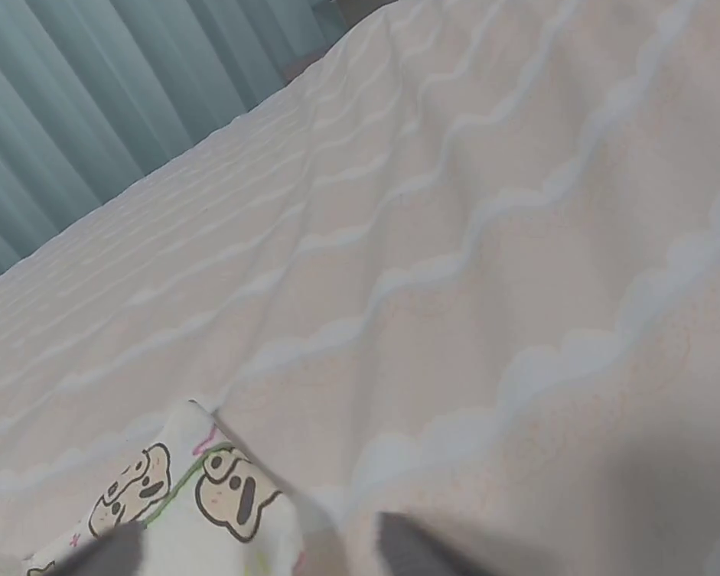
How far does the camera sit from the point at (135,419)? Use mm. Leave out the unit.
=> 178
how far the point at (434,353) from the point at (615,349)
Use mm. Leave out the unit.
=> 61
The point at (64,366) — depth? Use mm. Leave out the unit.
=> 255
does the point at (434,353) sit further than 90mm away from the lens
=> yes
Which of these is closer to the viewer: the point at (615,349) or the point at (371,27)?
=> point at (615,349)
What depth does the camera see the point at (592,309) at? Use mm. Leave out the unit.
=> 134
